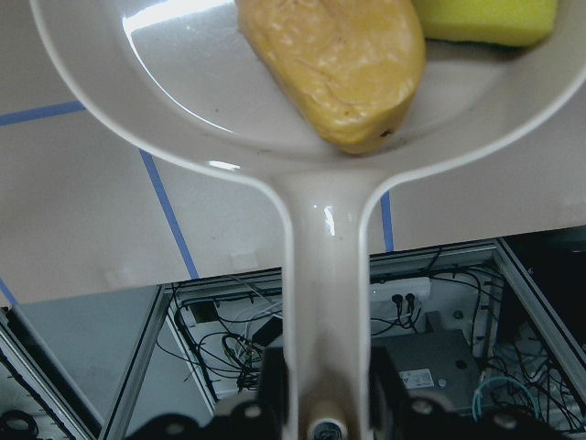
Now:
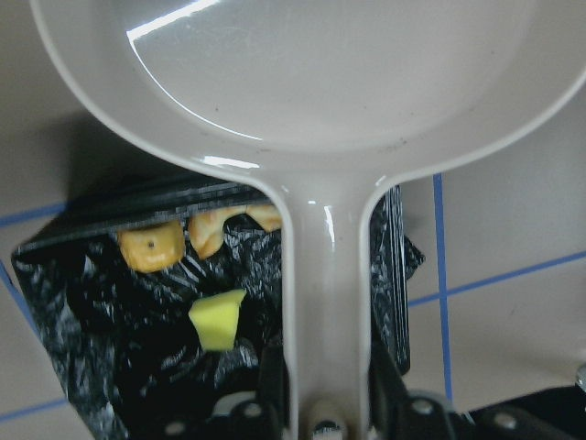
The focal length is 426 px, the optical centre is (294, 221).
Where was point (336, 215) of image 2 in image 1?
moved
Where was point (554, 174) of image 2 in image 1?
out of view
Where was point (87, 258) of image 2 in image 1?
out of view
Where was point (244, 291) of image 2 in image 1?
out of view
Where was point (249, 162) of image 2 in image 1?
moved
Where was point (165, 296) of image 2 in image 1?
out of view
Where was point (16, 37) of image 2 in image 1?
out of view
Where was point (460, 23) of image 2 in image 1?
out of view
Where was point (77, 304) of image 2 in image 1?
out of view
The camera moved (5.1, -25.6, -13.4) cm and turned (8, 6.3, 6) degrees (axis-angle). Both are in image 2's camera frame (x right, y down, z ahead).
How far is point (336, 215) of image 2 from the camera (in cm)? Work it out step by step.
Same point in image 1: it moved, so can't triangulate
Depth by eye ≈ 14.9 cm
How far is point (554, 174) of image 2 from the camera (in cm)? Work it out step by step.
Same point in image 1: out of view, so can't triangulate
Depth by eye ≈ 50.8 cm
